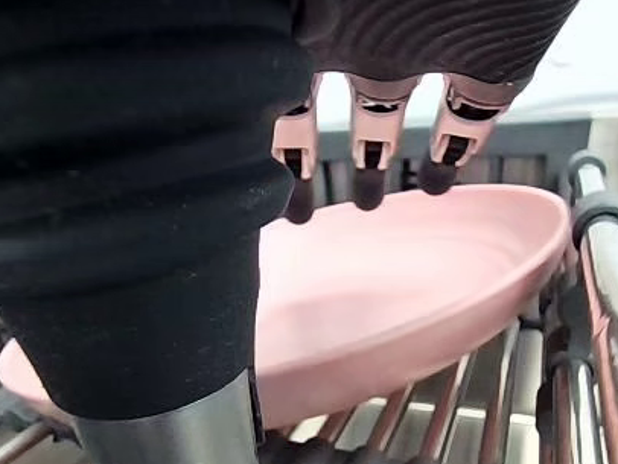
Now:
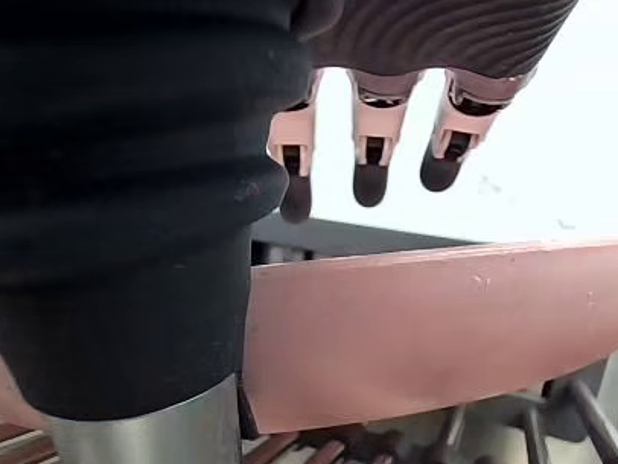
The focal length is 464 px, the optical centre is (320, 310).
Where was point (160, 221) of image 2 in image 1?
on the gripper
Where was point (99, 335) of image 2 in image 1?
on the gripper
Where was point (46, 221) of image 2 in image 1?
on the gripper
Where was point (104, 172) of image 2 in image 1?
on the gripper
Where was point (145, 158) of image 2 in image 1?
on the gripper
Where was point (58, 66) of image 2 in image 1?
on the gripper
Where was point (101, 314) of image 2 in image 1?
on the gripper
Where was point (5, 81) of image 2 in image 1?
on the gripper
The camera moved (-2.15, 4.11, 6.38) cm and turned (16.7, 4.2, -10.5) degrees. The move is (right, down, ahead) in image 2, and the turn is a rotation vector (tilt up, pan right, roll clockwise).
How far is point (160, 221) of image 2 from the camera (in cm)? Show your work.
Match in image 1: it moves with the camera, so can't triangulate
Estimated depth ≈ 4.6 cm
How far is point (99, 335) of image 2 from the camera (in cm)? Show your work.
Match in image 1: it moves with the camera, so can't triangulate
Estimated depth ≈ 5.0 cm
